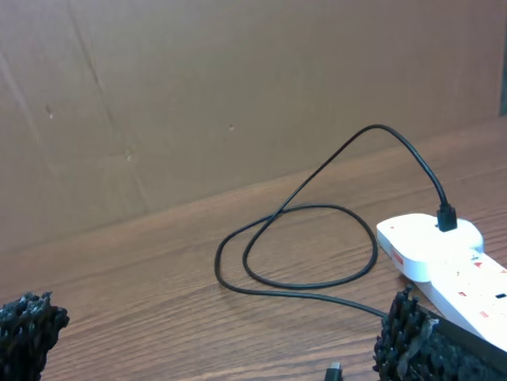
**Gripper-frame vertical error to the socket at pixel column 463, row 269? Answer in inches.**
down: 4.4 inches

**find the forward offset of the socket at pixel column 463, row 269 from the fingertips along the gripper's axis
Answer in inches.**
6.5 inches

